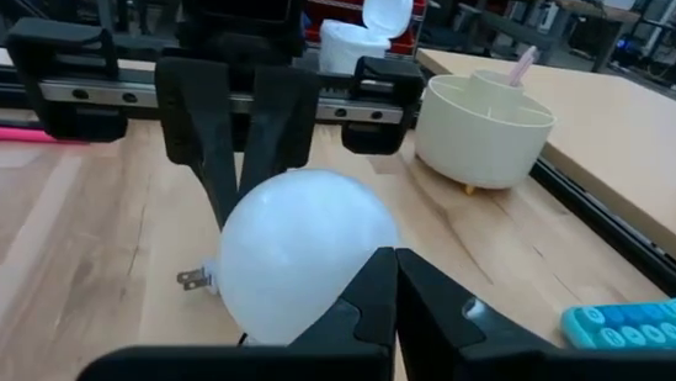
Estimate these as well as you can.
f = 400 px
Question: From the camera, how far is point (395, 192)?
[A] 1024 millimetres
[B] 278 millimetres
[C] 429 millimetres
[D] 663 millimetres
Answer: [C] 429 millimetres

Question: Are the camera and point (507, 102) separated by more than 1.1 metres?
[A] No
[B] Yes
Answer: [A] No

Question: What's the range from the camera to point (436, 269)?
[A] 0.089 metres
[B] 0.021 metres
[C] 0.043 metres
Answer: [A] 0.089 metres

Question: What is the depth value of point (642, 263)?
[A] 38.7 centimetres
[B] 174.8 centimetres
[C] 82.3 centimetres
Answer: [A] 38.7 centimetres

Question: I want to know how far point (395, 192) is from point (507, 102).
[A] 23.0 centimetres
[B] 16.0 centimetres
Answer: [B] 16.0 centimetres

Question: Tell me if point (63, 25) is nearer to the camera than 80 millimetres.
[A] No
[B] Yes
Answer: [A] No

